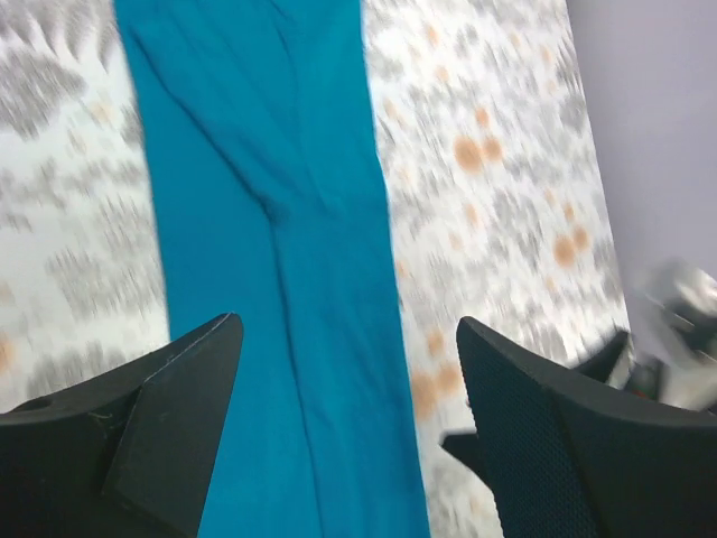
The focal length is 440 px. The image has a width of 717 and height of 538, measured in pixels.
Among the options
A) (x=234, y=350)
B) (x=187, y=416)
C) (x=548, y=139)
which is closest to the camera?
(x=187, y=416)

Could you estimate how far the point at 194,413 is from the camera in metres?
0.11

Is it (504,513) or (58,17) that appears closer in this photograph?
(504,513)

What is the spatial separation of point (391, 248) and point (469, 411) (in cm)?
18.5

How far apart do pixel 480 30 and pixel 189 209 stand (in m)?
0.41

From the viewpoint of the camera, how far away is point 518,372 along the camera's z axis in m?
0.10

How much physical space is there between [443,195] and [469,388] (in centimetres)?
34.8

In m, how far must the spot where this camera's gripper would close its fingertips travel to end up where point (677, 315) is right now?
0.16

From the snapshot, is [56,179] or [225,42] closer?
[56,179]

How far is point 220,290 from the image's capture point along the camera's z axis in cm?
33.0

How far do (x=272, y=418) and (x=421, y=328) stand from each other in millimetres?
167

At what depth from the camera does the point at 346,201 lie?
15.53 inches

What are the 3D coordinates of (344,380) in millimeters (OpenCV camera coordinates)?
(-4, 90, 370)

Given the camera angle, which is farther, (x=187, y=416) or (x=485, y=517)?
(x=485, y=517)

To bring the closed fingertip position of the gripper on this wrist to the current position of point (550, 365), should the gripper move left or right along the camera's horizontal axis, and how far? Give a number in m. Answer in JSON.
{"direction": "right", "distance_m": 0.047}

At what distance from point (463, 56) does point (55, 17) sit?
15.46 inches

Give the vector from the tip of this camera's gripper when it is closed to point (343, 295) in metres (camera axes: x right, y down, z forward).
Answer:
(-0.004, 0.001, 0.234)

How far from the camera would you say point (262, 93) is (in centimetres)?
36.3

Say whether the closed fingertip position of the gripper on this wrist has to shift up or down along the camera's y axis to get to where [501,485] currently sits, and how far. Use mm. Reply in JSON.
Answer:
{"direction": "down", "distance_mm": 34}

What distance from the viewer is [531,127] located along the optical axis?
1.775 feet

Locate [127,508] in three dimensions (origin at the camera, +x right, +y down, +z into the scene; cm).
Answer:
(-4.0, 4.2, 7.8)

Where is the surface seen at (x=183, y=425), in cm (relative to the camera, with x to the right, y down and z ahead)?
(-3.9, 3.5, 10.2)

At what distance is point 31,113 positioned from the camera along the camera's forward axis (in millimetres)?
290

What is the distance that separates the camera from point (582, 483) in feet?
0.23

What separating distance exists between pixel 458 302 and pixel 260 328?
0.21 meters

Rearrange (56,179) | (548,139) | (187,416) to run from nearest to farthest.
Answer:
1. (187,416)
2. (56,179)
3. (548,139)

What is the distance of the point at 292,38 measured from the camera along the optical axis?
382 mm
